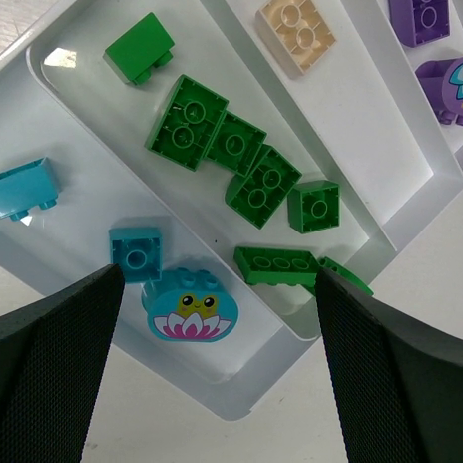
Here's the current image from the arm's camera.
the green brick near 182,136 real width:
3 cm.
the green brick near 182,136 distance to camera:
24 cm.
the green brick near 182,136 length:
5 cm.
